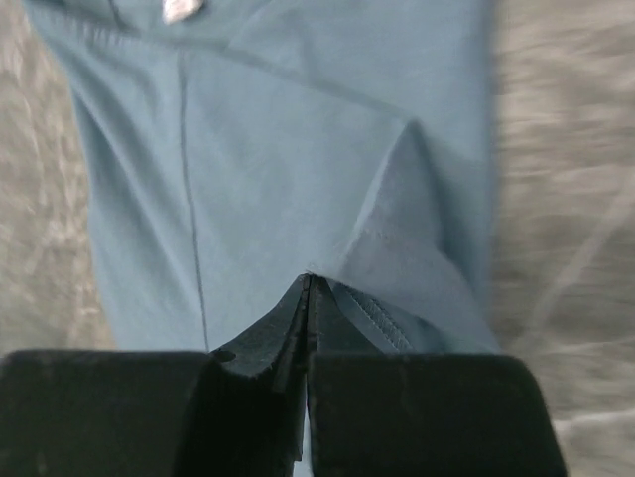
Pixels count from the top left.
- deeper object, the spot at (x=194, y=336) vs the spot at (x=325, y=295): The spot at (x=194, y=336).
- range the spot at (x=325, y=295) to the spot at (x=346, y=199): 7.6cm.
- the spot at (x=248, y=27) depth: 19.8cm.
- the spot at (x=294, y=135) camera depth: 19.7cm.
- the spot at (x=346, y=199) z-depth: 18.5cm.
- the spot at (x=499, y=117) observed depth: 15.1cm.
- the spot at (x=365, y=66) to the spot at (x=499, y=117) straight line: 6.2cm.
